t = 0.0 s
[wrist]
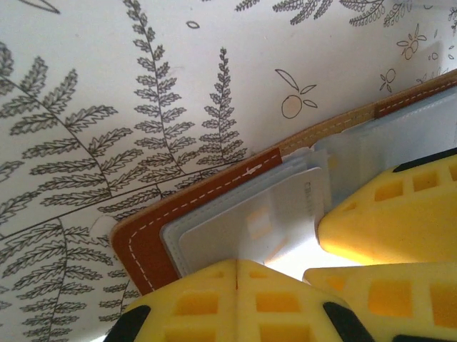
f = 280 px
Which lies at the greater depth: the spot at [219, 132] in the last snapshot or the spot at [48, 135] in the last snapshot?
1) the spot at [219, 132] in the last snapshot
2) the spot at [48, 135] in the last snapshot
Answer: 1) the spot at [219, 132] in the last snapshot
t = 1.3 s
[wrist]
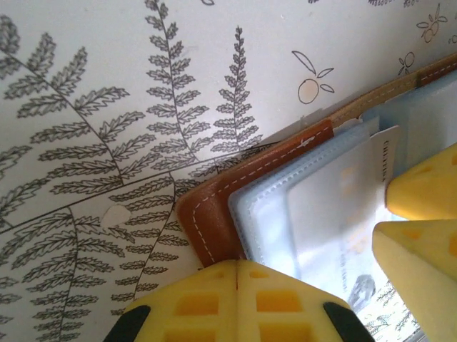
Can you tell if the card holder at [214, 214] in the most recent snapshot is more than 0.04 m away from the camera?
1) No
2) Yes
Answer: 2) Yes
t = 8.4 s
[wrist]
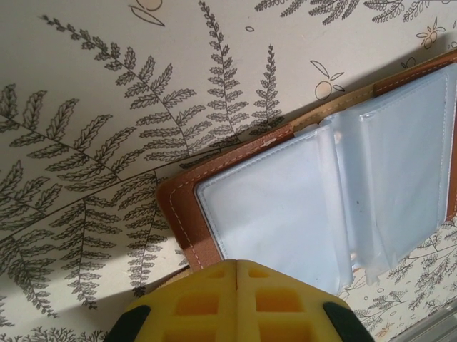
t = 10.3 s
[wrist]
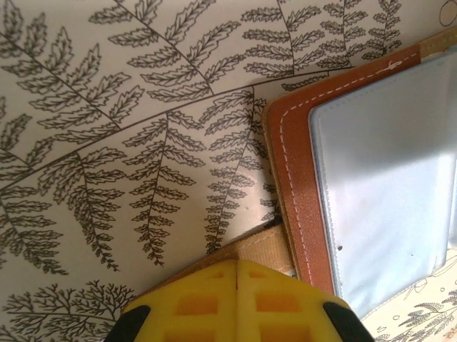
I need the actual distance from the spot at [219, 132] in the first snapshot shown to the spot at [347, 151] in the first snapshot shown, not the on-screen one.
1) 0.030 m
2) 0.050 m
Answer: 2) 0.050 m
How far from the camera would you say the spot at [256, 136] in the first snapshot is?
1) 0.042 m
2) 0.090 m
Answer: 2) 0.090 m
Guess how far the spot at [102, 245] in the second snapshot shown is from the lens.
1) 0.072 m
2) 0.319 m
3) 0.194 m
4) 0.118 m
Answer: 1) 0.072 m
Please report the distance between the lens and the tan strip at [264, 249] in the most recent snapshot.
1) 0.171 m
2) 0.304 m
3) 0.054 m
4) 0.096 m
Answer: 4) 0.096 m
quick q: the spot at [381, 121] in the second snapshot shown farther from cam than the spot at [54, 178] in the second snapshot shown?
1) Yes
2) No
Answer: 1) Yes
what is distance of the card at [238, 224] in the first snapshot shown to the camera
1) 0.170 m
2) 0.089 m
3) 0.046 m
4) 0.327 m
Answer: 2) 0.089 m
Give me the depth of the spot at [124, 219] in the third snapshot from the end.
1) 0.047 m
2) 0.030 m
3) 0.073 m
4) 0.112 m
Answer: 3) 0.073 m
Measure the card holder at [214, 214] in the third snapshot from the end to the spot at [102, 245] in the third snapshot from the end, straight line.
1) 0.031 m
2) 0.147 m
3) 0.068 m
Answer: 1) 0.031 m
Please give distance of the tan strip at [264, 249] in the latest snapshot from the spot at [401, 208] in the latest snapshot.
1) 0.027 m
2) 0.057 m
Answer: 2) 0.057 m
